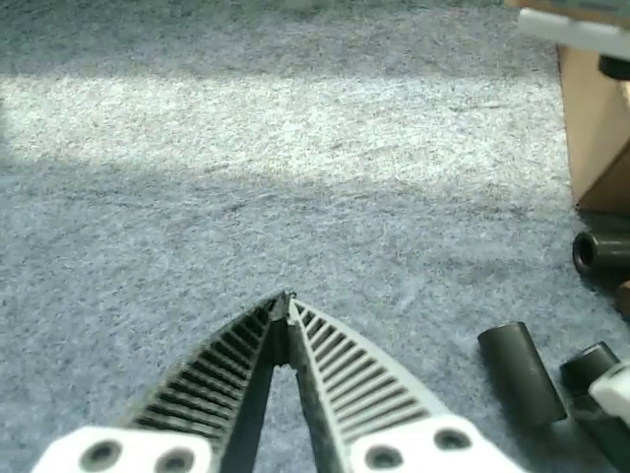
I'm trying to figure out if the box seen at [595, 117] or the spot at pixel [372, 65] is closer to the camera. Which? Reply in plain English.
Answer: That's the box seen at [595, 117].
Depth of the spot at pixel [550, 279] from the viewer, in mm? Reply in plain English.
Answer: Roughly 184 millimetres.
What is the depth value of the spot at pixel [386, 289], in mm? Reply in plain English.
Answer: 187 millimetres.
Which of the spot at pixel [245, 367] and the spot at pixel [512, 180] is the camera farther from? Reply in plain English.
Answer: The farther one is the spot at pixel [512, 180].
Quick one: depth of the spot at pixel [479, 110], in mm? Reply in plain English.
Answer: I'd estimate 231 millimetres.
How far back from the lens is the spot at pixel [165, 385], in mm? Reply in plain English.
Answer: The depth is 90 millimetres.
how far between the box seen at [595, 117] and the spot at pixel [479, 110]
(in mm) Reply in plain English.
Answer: approx 56 millimetres
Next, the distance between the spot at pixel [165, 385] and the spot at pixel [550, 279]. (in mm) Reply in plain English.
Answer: 159 millimetres or so.
